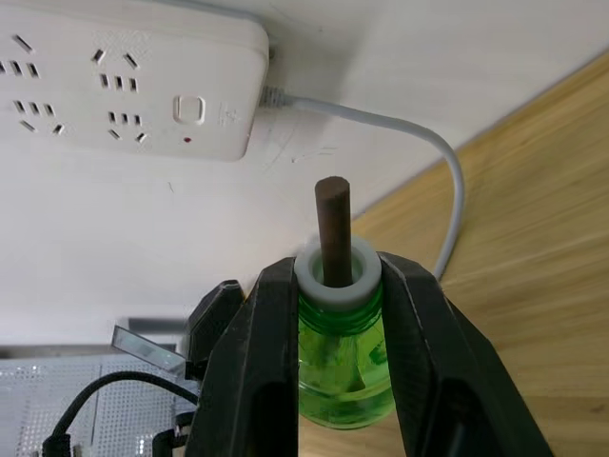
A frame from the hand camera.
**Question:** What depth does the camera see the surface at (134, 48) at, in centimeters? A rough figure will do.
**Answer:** 17 cm.

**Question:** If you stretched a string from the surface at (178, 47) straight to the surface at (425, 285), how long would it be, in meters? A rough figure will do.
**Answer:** 0.16 m.

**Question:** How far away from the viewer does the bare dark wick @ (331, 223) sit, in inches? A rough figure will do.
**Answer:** 3 in.

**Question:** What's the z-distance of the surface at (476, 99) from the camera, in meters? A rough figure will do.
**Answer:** 0.25 m.

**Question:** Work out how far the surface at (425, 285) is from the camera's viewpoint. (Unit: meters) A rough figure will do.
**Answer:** 0.08 m.

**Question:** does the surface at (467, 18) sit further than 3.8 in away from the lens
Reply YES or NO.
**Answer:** YES.

